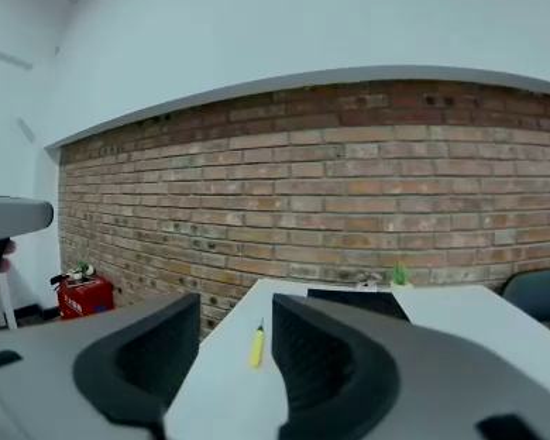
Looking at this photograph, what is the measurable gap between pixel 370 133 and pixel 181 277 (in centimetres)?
92.4

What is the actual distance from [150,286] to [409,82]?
4.514ft

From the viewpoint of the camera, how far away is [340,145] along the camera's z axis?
2.224 ft

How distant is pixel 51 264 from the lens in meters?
1.132

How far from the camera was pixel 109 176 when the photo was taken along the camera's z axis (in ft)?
3.098

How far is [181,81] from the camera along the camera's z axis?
0.635m

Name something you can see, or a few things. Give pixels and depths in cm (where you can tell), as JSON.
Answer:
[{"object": "distant screwdriver", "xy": [257, 347], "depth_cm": 39.4}, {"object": "table", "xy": [490, 327]}]

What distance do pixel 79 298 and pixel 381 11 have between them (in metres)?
1.778

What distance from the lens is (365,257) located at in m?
0.693

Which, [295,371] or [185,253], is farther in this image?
[185,253]

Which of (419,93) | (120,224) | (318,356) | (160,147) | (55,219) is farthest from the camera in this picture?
(55,219)

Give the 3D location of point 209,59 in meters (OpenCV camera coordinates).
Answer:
(-0.217, -0.567, 0.602)

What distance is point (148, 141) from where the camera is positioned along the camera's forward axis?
0.858 meters

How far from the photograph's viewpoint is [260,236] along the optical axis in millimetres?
769

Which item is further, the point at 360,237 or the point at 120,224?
the point at 120,224

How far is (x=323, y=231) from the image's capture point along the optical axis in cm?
71.7

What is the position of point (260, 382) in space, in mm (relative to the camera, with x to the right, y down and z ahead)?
(-15, 264, 309)

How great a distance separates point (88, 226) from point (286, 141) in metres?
1.286
